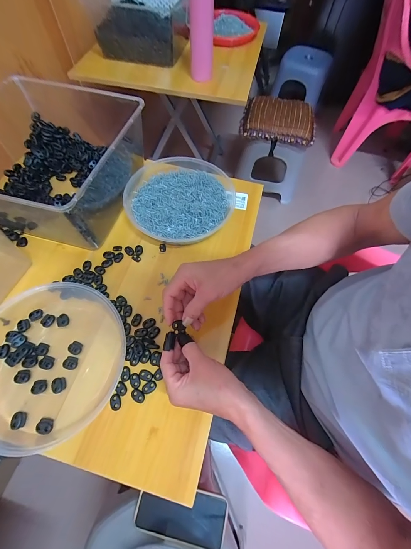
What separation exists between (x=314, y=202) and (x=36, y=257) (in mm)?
1240

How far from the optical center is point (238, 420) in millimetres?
288

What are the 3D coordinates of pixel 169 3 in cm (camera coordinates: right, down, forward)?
(-13.2, -98.2, 85.9)

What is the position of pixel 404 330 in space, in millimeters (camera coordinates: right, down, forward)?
(195, 55, 232)

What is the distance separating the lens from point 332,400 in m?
0.315

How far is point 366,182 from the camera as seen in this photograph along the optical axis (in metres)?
1.284

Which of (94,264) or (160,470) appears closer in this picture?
(160,470)

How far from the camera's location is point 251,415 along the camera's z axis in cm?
28.2

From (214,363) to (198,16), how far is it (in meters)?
1.013

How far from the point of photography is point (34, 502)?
0.670 metres

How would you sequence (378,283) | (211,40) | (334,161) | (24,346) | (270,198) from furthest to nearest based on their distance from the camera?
1. (334,161)
2. (270,198)
3. (211,40)
4. (24,346)
5. (378,283)

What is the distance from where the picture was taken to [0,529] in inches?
25.03

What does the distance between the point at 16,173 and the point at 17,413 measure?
0.479 m

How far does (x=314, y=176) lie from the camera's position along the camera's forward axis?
3.881 ft

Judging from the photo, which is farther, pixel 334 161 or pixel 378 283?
pixel 334 161

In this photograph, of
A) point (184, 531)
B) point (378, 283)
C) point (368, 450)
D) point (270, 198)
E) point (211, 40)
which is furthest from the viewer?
point (270, 198)

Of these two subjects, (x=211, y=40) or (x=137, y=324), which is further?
(x=211, y=40)

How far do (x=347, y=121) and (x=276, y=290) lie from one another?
140.9 centimetres

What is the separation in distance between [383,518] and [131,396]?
1.079ft

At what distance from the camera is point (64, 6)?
0.801m

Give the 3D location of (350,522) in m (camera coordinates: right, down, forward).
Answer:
(0.154, 0.264, 0.253)

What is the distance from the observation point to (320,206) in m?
1.270

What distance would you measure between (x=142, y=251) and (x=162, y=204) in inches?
4.45
